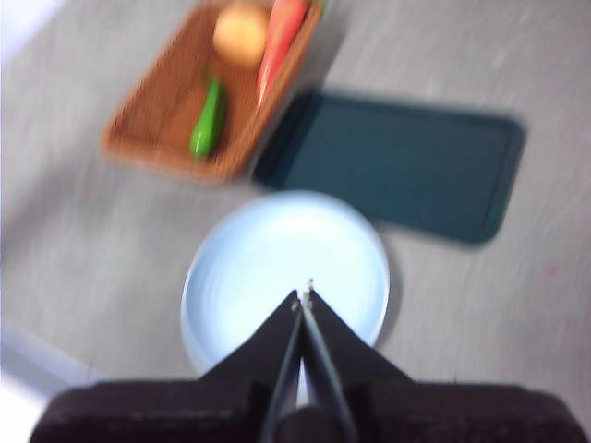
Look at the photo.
### Need depth of the plate at 278,259 from the camera.
About 43.1cm

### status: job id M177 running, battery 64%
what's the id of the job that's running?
the running job's id is M177.

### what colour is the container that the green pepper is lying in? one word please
brown

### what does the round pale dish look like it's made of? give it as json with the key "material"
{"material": "plastic or ceramic"}

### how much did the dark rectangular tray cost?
i can't tell the tray's price from a photo.

